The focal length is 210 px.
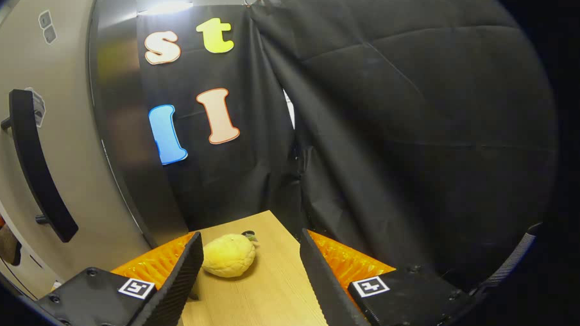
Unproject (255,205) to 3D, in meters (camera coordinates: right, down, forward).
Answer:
(-0.184, 0.270, 1.104)

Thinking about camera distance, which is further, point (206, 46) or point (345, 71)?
point (206, 46)

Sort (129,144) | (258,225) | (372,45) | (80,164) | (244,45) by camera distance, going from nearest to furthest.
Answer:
(80,164) → (129,144) → (372,45) → (258,225) → (244,45)

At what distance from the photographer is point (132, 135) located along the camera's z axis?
32.8cm

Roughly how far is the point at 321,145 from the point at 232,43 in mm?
804

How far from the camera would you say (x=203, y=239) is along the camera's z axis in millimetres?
723

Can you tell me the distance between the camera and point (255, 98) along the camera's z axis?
1.02 metres

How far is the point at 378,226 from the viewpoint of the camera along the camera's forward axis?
70.7cm

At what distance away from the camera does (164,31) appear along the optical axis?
70.2cm

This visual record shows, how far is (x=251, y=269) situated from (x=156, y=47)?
117.0cm

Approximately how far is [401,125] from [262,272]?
2.110 feet

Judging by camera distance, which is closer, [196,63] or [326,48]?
[326,48]

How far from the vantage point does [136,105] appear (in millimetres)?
383

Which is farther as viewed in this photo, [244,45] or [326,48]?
[244,45]

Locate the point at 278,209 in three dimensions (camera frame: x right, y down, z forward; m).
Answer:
(-0.055, 0.289, 1.099)

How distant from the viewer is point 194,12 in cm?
76.9

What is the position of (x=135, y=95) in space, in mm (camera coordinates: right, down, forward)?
(-380, -190, 375)

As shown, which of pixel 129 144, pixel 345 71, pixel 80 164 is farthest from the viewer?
pixel 345 71

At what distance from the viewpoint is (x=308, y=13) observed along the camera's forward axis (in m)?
0.63

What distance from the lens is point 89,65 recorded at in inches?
6.52

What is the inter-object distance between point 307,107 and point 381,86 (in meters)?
0.38

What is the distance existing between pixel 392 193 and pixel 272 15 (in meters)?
1.08

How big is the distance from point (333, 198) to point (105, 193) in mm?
866
